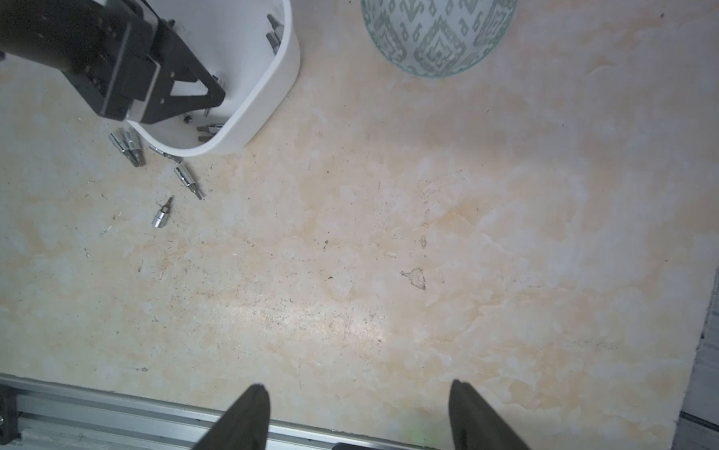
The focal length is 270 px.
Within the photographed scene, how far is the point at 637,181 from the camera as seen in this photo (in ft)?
0.844

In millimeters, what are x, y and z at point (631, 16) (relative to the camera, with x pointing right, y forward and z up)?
(243, 247, 174)

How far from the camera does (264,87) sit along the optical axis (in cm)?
22.3

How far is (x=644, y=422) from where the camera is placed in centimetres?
27.5

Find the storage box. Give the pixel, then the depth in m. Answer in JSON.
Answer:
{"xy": [278, 75], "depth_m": 0.229}

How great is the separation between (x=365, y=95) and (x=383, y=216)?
115 mm

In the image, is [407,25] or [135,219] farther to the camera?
[135,219]

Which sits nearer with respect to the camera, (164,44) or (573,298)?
(164,44)

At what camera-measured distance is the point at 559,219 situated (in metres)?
0.267

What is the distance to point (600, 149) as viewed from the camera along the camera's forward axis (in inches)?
10.16

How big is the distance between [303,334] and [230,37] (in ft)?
0.990

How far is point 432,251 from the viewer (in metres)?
0.281

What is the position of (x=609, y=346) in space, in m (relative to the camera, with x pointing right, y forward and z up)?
(0.256, 0.272, -0.116)

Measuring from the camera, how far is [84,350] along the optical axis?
0.333 m

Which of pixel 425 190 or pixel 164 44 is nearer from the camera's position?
pixel 164 44

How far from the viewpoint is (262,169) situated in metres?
0.291

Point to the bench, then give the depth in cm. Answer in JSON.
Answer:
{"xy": [397, 228], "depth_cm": 28.2}

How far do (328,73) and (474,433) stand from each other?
28.8cm

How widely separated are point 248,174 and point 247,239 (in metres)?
0.066
